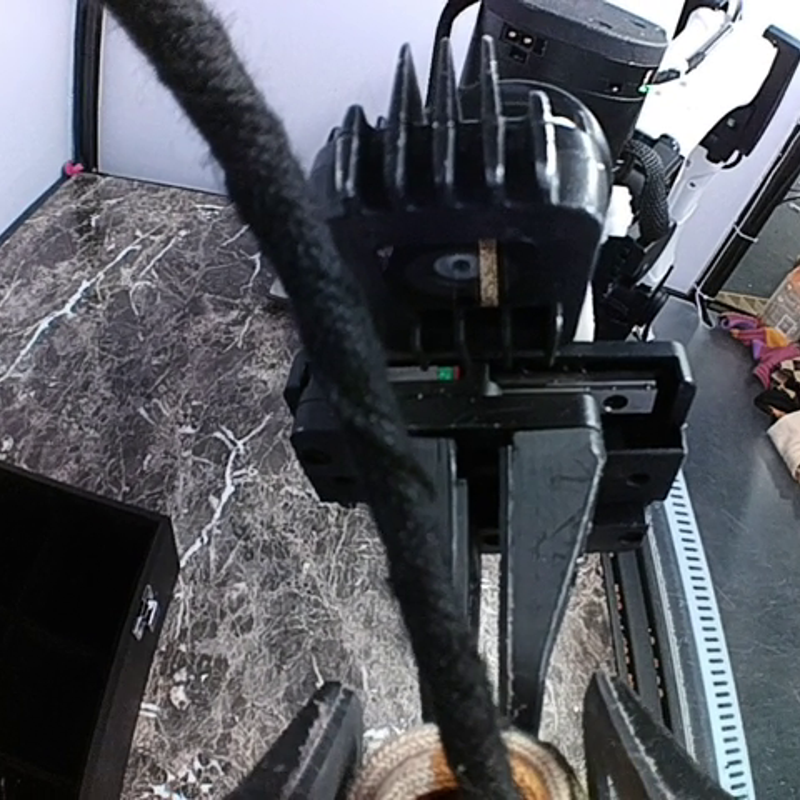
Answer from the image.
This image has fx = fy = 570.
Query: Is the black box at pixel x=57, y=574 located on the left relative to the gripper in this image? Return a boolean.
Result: true
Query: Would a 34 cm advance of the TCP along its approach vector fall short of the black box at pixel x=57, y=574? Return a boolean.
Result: false
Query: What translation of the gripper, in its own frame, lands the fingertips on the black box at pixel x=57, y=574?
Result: 25.6 cm to the left, 12.8 cm down, 15.5 cm forward
